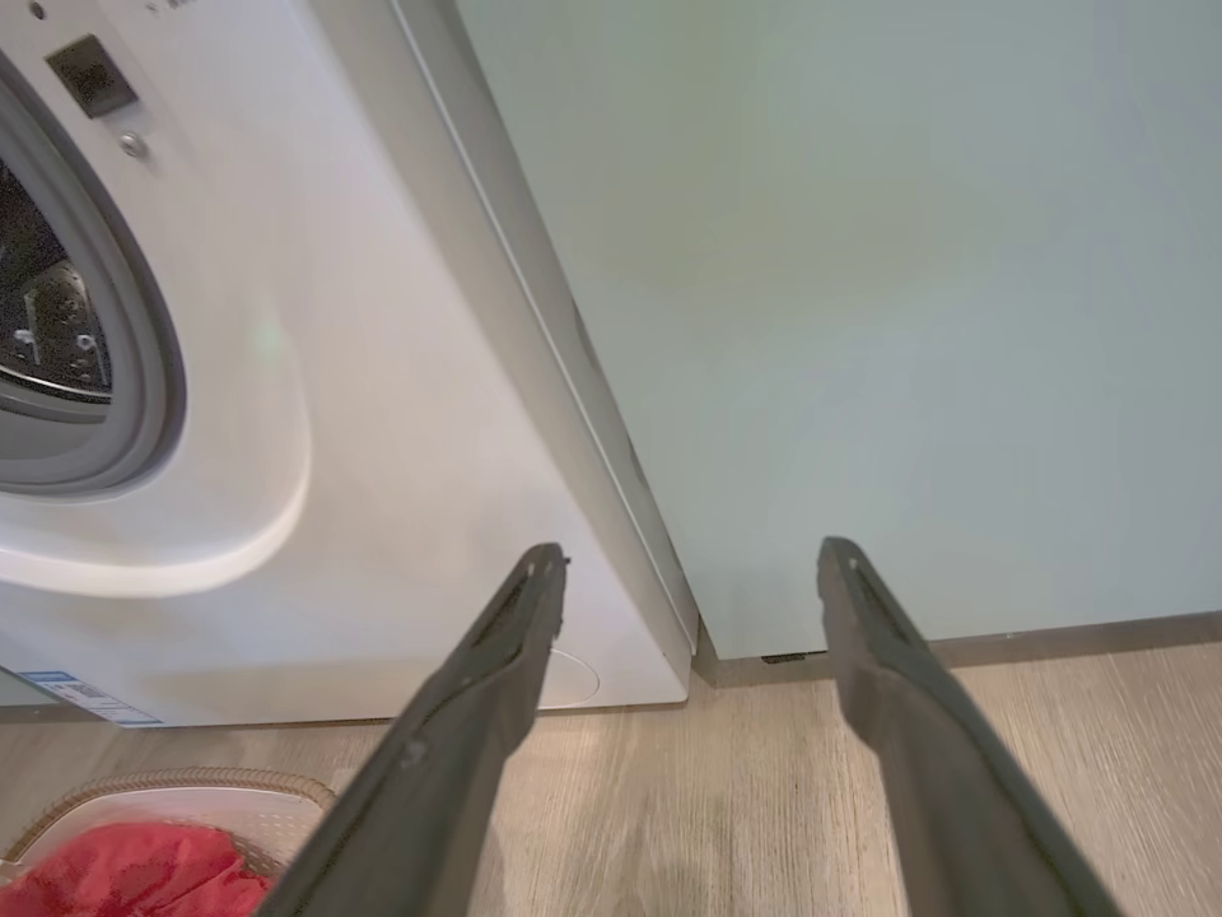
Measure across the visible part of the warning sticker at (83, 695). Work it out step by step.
Real size ≈ 10.5 cm
Opposite edges: (34, 671), (143, 724)
Size in the image = sqrt((143 - 34)^2 + (724 - 671)^2) = 121 px
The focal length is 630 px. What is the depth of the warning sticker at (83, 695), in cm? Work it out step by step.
Distance from the camera = focal length * real size / size in the image = 630 * 10.5 / 121 = 54.7 cm
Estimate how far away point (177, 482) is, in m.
0.354
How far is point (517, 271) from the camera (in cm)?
24.4
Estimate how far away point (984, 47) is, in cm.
17.7
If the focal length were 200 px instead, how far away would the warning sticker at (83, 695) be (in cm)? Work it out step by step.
Distance from the camera = focal length * real size / size in the image = 200 * 10.5 / 121 = 17.4 cm
